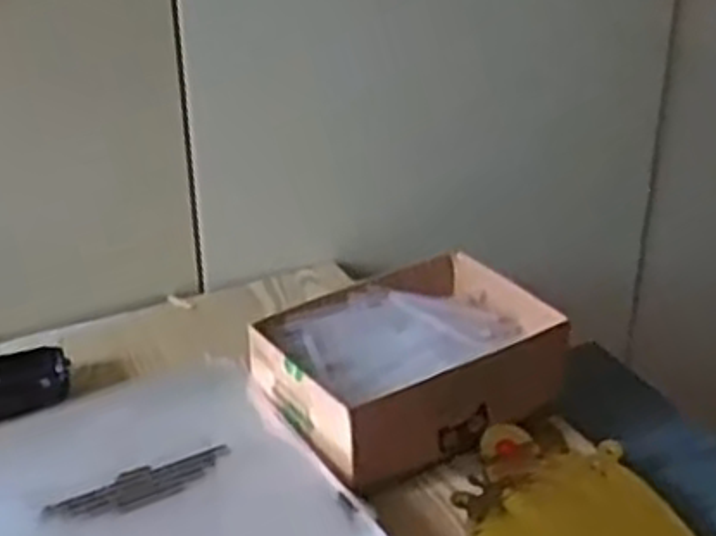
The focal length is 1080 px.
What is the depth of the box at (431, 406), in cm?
73.7
